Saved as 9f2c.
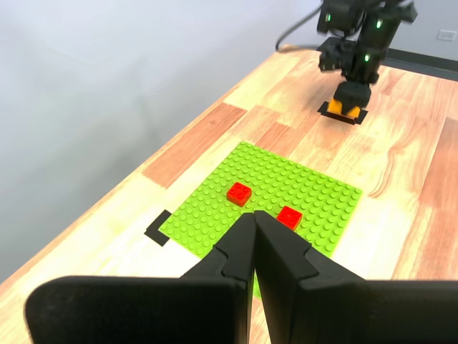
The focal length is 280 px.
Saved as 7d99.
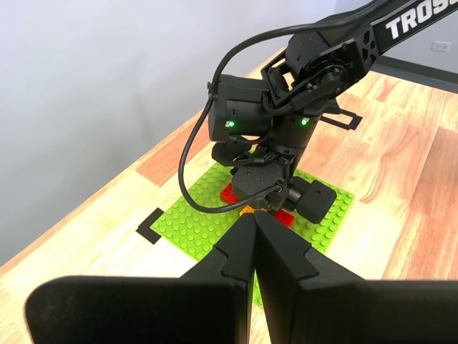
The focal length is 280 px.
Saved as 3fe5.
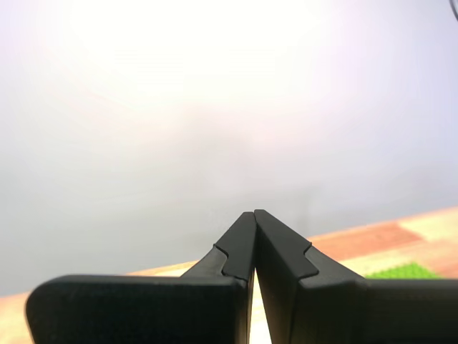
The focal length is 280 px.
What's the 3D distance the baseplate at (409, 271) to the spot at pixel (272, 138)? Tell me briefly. Just about 27.5 inches.
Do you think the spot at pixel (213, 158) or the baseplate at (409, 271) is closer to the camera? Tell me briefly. the baseplate at (409, 271)
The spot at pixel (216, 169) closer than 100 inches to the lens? Yes.
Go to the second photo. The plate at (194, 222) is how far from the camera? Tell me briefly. Close to 18.6 inches.
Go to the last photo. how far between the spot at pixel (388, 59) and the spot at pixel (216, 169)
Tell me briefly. roughly 33.2 inches
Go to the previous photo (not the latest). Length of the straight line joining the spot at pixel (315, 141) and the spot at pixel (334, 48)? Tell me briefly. 13.3 inches
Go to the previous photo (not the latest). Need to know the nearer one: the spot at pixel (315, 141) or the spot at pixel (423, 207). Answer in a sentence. The spot at pixel (423, 207) sits closer.
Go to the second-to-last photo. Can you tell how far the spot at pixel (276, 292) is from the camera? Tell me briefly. About 2.9 inches.
